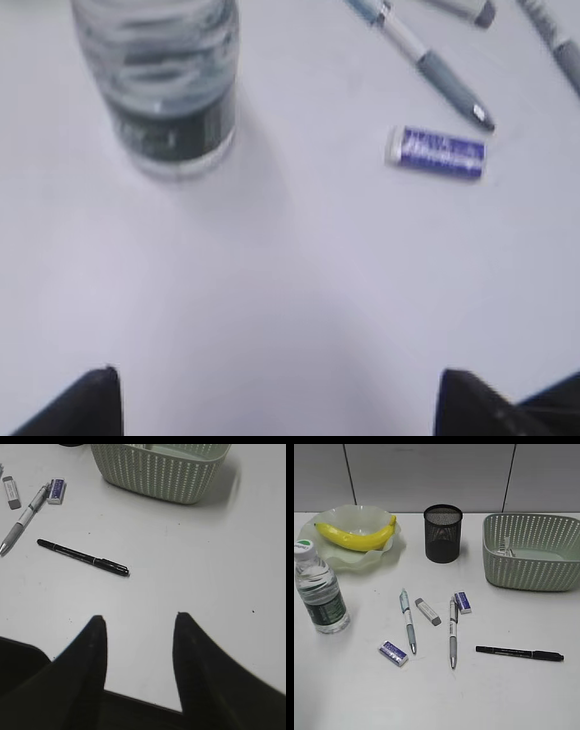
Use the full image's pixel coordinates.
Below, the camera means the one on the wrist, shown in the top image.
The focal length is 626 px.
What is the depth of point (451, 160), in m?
0.32
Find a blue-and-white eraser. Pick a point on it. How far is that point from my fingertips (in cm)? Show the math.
Where the fingertips would meet: at (278, 429), depth ~ 12.0 cm
Blue-and-white eraser: at (436, 150), depth ~ 32.4 cm
Ahead = object depth - fingertip depth = 32.4 - 12.0 = 20.4 cm
Right of the fingertips ~ 8.6 cm
Down from the fingertips ~ -8.4 cm
Straight-line distance = sqrt(ahead**2 + right**2 + down**2) = sqrt(20.4**2 + 8.6**2 + (-8.4)**2) = 23.7 cm
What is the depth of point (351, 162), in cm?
32.1
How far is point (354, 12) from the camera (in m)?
0.35
